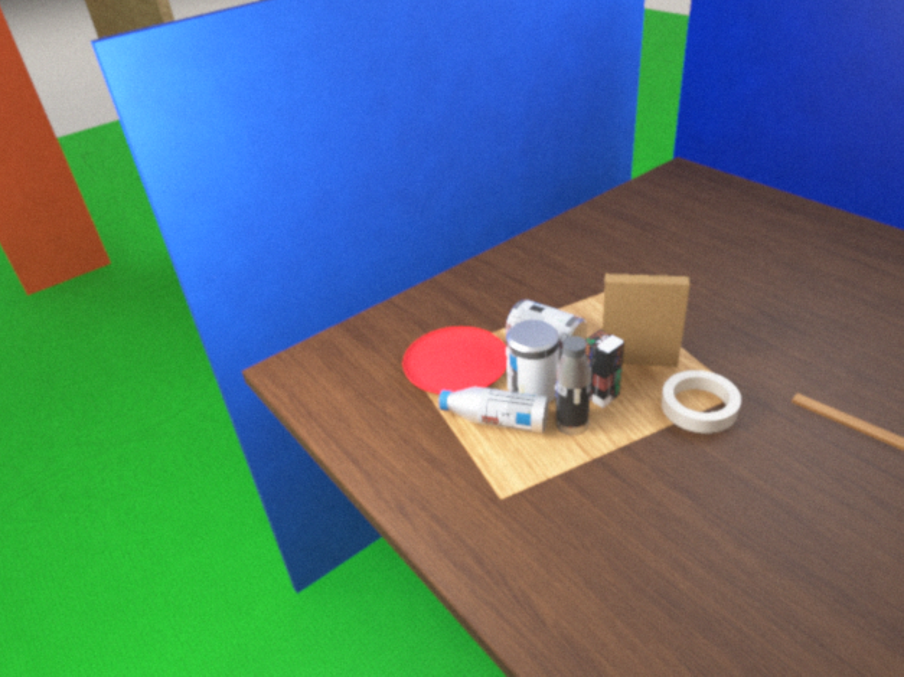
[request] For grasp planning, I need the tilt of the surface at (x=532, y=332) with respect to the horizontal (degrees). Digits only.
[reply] 0
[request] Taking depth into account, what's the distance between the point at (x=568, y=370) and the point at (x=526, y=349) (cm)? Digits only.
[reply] 7.6
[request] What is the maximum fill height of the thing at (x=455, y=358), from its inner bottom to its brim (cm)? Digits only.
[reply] 1.4
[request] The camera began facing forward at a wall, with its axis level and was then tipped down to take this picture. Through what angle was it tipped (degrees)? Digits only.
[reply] 38
